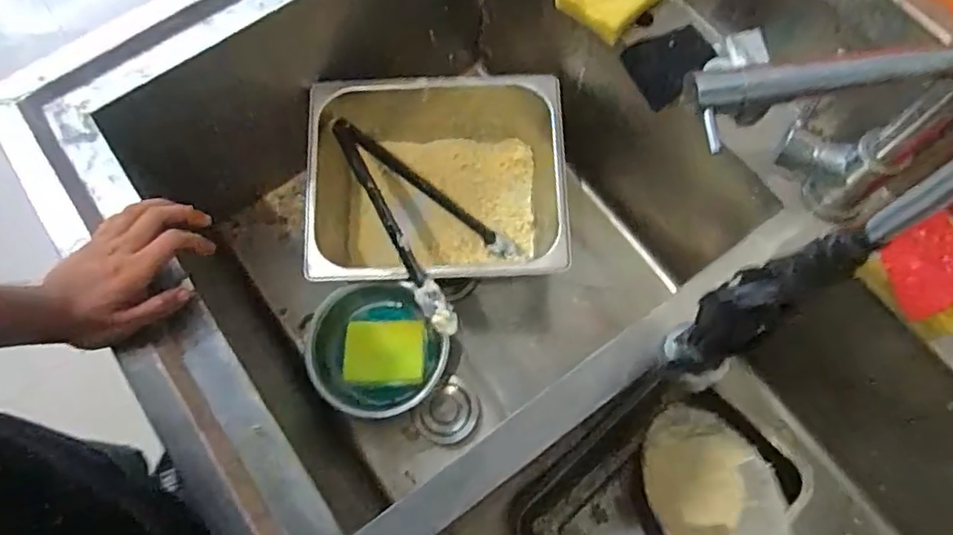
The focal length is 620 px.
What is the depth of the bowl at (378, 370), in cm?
83.2
